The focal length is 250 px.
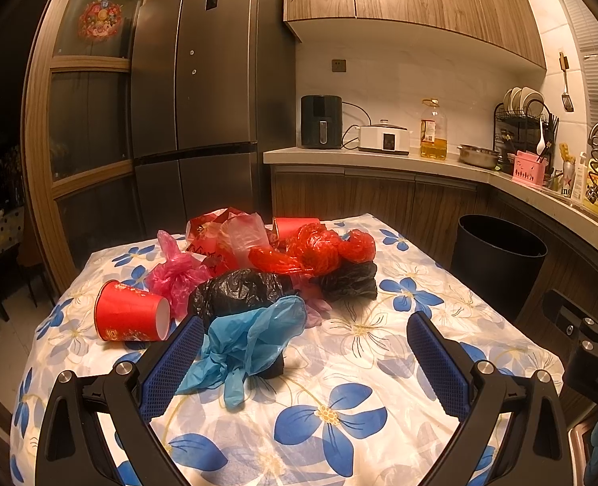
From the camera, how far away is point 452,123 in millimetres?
1179

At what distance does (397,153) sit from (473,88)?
81.6 cm

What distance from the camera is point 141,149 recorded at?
0.990m

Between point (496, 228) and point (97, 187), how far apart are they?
157.8 centimetres

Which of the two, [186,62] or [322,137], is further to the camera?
[322,137]

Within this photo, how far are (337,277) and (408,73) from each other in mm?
1494

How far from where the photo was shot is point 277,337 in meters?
0.190

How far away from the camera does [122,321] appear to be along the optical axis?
0.683 ft

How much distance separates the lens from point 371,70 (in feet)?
3.877

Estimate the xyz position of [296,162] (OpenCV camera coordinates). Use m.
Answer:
(-0.011, -0.329, 0.976)

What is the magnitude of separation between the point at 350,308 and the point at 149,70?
1306mm

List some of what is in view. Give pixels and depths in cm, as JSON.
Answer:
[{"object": "crumpled blue glove", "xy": [249, 342], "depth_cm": 18.1}, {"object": "fridge", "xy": [209, 99], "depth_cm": 81.7}, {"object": "flowered tablecloth", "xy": [345, 426], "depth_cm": 16.7}, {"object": "pink bag", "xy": [177, 274], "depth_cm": 27.2}, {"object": "red paper cup", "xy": [129, 312], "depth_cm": 21.3}]

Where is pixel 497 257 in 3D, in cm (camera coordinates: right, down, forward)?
(34.3, 2.3, 32.5)

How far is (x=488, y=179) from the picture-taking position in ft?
2.541

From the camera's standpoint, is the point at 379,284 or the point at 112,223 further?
the point at 112,223

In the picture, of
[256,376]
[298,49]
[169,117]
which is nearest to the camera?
[256,376]

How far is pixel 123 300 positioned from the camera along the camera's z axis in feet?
0.720

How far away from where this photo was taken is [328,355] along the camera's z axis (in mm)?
242
